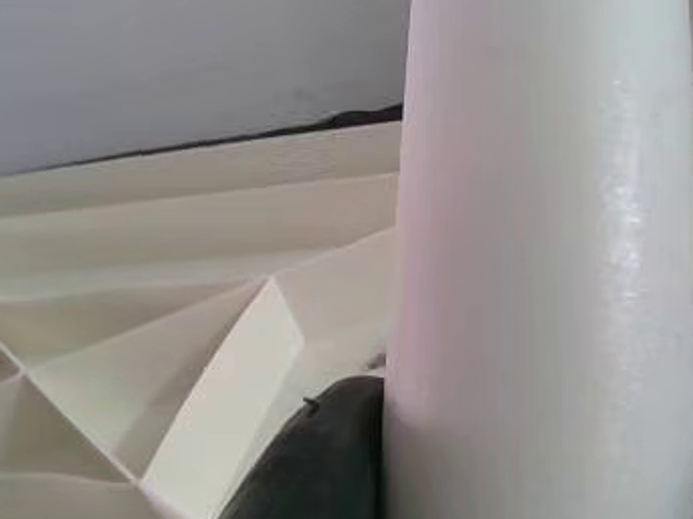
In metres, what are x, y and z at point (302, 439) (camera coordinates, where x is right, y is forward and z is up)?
(-0.004, 0.077, -0.017)

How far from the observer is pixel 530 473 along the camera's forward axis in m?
0.068

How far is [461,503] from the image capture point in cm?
7.0

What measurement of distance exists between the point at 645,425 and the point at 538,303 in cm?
1.4

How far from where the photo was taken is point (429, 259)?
0.083m

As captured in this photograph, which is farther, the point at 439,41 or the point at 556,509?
the point at 439,41

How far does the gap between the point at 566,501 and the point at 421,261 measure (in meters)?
0.029

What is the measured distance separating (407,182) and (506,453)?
3.4 centimetres

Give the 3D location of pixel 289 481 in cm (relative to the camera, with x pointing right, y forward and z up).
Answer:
(-0.5, 7.0, -1.9)

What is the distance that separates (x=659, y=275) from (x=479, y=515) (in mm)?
28

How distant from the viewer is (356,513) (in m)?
0.069

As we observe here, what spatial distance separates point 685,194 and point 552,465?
0.108 ft

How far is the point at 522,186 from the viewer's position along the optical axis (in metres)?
0.078

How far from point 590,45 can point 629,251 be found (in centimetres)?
2.3

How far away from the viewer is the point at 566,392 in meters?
0.069

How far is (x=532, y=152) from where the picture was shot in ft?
0.260

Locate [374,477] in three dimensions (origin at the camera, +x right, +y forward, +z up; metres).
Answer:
(0.003, 0.077, -0.021)

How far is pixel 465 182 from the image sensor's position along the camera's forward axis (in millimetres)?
82

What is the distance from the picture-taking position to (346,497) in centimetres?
6.9
